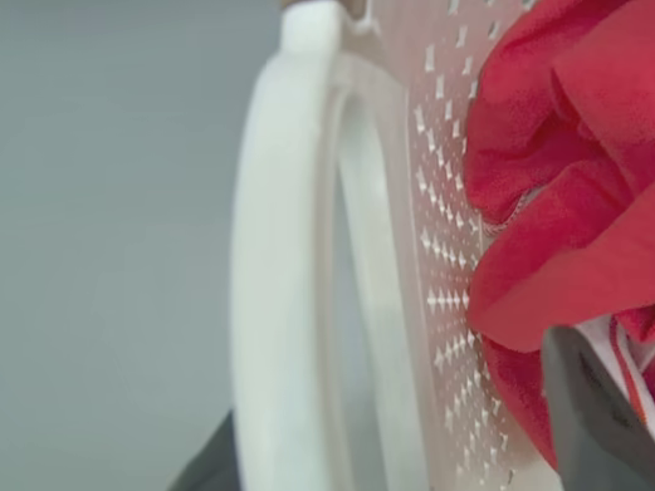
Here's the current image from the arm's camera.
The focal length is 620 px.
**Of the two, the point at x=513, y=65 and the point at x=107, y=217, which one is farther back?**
The point at x=107, y=217.

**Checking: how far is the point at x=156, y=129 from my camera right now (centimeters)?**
Approximately 25.4 cm.

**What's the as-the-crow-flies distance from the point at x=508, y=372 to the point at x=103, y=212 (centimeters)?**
Approximately 17.2 cm.

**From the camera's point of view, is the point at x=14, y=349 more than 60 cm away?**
No.

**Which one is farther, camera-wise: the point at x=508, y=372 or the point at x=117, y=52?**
The point at x=117, y=52.

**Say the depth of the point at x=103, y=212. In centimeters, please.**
Approximately 25.6 cm.

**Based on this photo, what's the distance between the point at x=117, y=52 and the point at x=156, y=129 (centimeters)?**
Approximately 3.3 cm.

